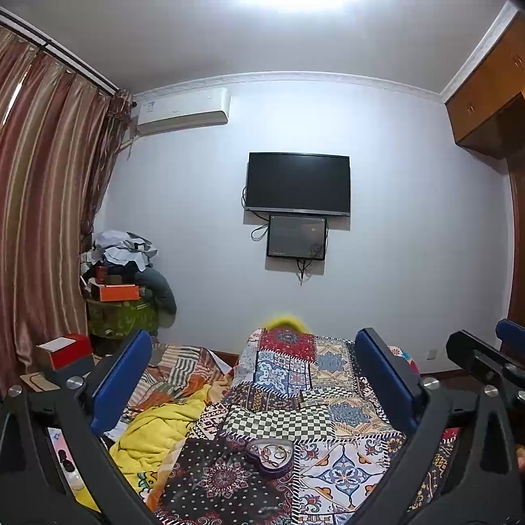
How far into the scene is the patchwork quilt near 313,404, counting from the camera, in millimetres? ~622 mm
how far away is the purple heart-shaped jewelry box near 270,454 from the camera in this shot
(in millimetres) ~382 mm
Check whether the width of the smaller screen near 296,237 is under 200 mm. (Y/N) N
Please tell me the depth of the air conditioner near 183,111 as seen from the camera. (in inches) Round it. ~68 in
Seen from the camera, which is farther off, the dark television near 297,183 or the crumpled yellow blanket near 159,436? the dark television
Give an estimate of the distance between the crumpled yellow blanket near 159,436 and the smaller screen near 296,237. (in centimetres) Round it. ~141 cm
